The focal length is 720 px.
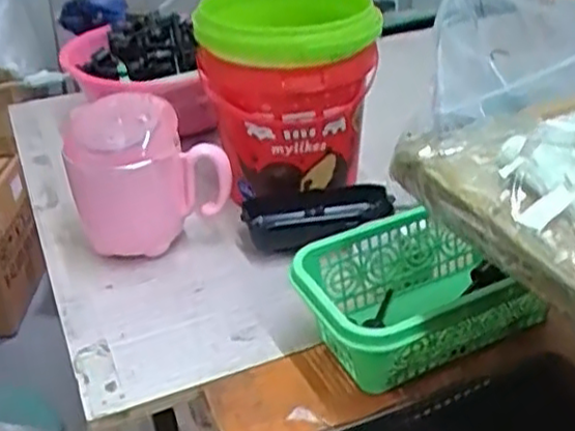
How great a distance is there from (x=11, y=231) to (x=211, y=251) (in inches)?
37.20

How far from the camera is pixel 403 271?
1.516ft

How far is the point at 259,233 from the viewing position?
53.6 centimetres

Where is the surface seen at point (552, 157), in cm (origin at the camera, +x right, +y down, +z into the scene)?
(11.8, -2.6, 31.5)

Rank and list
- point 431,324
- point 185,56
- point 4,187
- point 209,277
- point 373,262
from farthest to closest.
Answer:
point 4,187 → point 185,56 → point 209,277 → point 373,262 → point 431,324

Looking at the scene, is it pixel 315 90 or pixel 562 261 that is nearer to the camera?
pixel 562 261

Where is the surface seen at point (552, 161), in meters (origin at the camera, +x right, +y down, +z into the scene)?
(0.117, -0.024, 0.314)

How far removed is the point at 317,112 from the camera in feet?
1.673

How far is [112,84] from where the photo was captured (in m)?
0.602

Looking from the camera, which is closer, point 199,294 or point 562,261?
point 562,261

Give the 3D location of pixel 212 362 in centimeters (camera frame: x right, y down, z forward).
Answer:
(-4.4, 8.7, 43.1)

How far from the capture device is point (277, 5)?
646 millimetres

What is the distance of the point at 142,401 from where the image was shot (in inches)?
16.33

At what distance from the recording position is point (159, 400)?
1.363ft

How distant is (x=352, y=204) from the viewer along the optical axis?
0.552 meters

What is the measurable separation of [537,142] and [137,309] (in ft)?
0.910

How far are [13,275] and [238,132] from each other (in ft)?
3.595

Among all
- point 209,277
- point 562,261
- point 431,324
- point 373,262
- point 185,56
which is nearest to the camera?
point 562,261

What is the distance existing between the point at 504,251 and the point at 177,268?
10.69 inches

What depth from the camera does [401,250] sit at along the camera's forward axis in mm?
456

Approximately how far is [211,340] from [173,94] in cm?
26.2

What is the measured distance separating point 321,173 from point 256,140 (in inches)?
2.16

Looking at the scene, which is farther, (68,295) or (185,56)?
(185,56)
